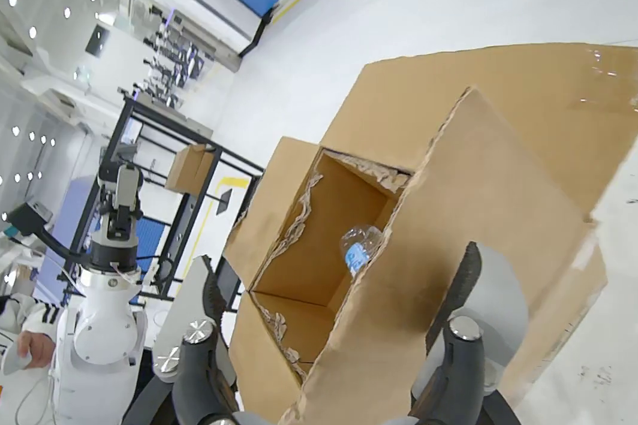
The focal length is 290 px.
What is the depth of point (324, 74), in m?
2.201
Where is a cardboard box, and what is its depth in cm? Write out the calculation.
Position in the image: (190, 166)
Endpoints: (181, 192), (199, 144)
Apparent size = √((199 − 181)² + (192 − 144)²) = 51 px
Physical size ≈ 23.5 cm
Depth = focal length × physical size ÷ apparent size = 290 × 23.5 ÷ 51 = 133.6 cm
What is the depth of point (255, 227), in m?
0.466
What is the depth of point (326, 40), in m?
2.345
